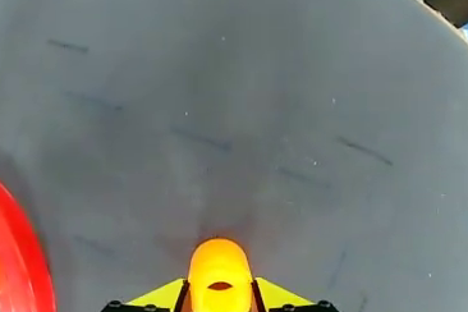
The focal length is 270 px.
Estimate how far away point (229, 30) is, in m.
0.156
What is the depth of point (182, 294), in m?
0.098
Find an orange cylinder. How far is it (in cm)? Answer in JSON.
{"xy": [219, 276], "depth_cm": 10.0}
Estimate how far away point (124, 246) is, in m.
0.150
